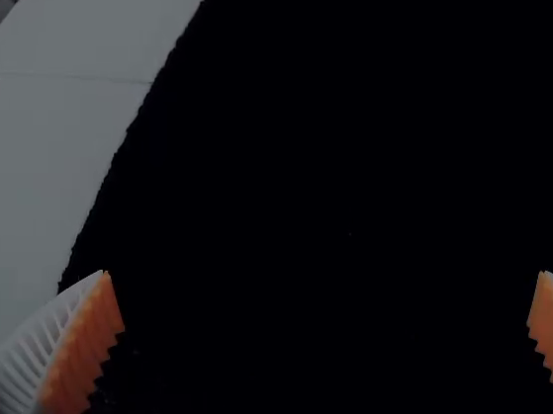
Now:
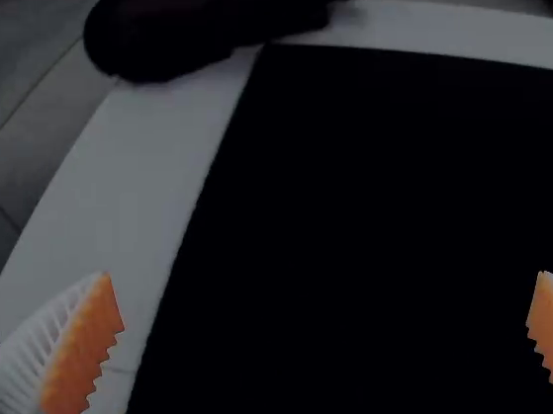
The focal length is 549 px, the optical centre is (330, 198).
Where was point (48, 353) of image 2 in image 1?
on the gripper
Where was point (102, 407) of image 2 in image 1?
[97, 132]
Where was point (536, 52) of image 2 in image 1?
out of view
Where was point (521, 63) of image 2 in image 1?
out of view
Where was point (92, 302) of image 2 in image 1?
on the gripper
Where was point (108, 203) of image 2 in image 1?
out of view
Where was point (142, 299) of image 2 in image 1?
[174, 13]
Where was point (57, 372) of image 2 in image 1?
on the gripper
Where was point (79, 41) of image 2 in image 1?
out of view
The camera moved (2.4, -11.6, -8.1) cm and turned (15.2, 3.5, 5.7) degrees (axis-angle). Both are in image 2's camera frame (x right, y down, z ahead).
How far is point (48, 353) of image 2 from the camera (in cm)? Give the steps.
In image 1: it moves with the camera, so can't triangulate
Depth by eye ≈ 9.3 cm
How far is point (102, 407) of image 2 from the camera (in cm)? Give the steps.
In image 1: (97, 132)
Lens distortion: too large to triangulate
Depth by eye ≈ 37.8 cm
